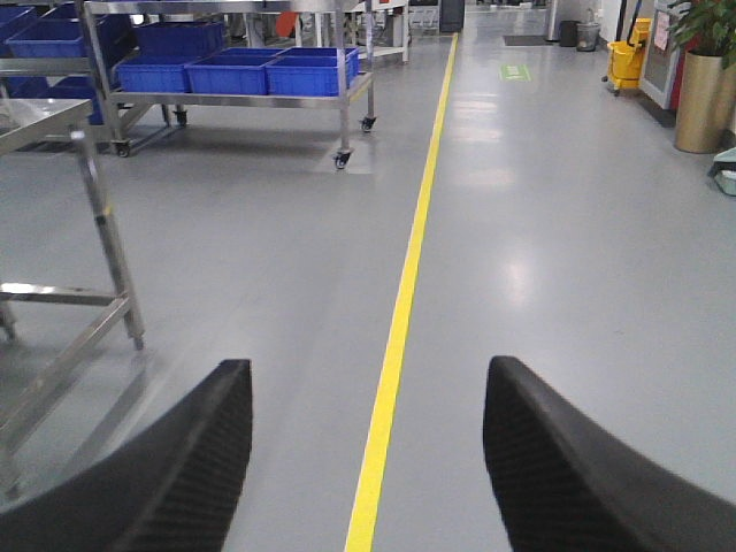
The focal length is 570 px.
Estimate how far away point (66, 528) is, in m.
0.061
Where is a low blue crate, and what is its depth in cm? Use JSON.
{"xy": [225, 74], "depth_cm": 326.0}
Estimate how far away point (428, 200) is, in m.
2.854
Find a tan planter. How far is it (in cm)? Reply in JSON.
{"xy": [708, 86], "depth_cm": 319.7}
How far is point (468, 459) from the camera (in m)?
1.417
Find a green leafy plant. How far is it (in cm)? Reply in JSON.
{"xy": [706, 23], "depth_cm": 310.0}
